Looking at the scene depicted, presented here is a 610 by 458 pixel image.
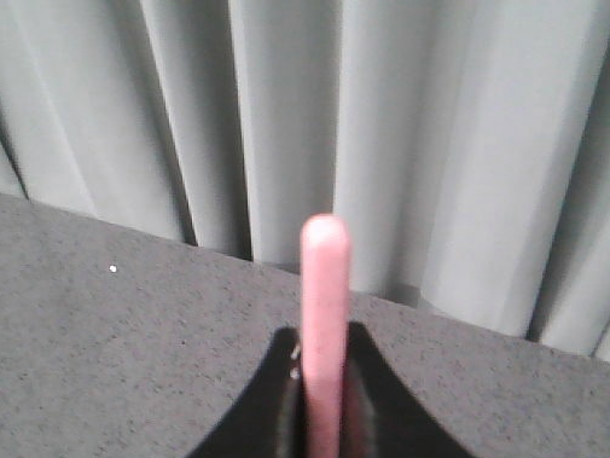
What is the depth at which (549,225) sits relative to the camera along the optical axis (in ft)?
1.49

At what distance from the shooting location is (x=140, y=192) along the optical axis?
596 millimetres

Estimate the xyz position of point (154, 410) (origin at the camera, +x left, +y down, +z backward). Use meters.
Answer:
(0.116, 0.140, -0.469)

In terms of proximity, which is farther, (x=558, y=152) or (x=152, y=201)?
(x=152, y=201)

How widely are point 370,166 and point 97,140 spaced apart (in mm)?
263

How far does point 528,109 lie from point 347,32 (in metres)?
0.14

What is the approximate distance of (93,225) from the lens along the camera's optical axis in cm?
63.9

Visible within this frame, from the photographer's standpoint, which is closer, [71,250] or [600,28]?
[600,28]

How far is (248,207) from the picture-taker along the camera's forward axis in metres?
0.62

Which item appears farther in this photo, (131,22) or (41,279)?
(41,279)

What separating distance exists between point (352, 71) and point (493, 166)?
12.8 centimetres

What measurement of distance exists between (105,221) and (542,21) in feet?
1.55

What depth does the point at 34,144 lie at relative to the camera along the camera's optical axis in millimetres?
625

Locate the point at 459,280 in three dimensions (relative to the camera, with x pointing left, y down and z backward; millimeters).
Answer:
(-137, 46, -528)

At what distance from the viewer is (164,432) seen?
1.496 feet

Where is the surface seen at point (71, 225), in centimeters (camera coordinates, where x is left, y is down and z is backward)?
(24.7, -0.4, -63.9)

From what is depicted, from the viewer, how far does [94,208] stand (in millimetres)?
640

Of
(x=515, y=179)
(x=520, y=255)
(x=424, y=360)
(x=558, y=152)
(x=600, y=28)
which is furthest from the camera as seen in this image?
(x=424, y=360)

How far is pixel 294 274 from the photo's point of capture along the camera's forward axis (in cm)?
58.0

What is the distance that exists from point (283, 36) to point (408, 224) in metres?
0.20

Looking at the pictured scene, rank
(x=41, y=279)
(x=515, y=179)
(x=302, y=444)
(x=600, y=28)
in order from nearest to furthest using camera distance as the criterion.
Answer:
(x=302, y=444) < (x=600, y=28) < (x=515, y=179) < (x=41, y=279)

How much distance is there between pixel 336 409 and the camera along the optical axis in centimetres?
8.9

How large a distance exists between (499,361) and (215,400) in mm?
236
